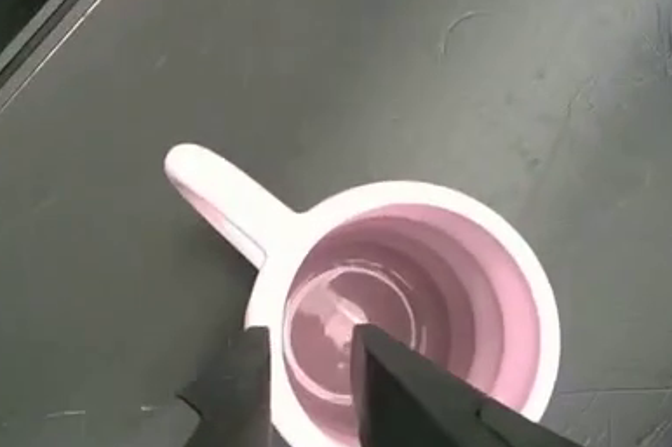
1. Which way to the handle from the tool tip, left or right?
It's left for the handle.
2. What's the lateral misalignment of the ribbed lilac mug relative to the jaws?
0.042m to the right, roughly.
3. Q: Based on the wrist camera image, which vertical direction must the end effector shift to point directly at the handle?
The gripper should go up.
